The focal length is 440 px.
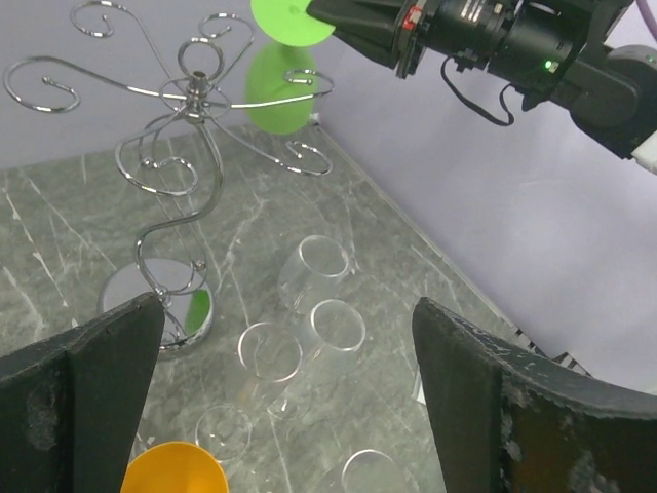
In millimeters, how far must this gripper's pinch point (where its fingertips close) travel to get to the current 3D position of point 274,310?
494

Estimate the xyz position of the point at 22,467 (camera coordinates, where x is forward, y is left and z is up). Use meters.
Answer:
(0.072, 0.052, -0.038)

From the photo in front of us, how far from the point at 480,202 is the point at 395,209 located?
161 millimetres

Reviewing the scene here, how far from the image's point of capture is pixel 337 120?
3.284 feet

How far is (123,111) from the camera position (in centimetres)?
68.3

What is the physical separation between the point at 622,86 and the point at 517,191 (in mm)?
457

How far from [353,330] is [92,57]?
50.7 cm

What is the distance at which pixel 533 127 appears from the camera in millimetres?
714

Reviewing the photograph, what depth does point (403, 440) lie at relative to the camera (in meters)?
0.581

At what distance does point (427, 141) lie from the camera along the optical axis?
0.855 metres

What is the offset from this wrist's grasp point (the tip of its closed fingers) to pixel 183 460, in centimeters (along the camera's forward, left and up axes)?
(19.1, 10.0, -15.0)

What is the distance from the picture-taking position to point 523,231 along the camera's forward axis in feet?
2.560

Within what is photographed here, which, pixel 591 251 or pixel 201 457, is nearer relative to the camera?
pixel 201 457

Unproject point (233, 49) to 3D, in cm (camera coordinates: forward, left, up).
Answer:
(73.3, 15.9, 32.8)

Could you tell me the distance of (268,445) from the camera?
0.511 metres

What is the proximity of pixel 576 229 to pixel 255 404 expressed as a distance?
0.560 m

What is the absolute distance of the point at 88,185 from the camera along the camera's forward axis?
0.649m

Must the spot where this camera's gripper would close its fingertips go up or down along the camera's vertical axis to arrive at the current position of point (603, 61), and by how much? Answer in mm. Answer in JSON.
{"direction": "up", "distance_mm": 153}

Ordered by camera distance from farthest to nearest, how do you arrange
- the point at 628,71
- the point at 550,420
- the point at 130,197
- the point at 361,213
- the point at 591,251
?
the point at 361,213
the point at 591,251
the point at 130,197
the point at 628,71
the point at 550,420

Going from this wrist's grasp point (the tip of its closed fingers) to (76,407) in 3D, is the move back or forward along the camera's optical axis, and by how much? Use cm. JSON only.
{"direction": "back", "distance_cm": 5.9}

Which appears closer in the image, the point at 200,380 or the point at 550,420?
the point at 550,420

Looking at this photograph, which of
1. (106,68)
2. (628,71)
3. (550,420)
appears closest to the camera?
(550,420)

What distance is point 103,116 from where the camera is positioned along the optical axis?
0.665 m

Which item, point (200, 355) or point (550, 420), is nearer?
point (550, 420)

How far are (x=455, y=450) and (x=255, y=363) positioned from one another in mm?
486

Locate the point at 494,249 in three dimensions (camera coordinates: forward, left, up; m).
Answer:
(0.830, -0.303, -0.005)

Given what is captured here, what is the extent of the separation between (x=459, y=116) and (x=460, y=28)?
47.0 centimetres
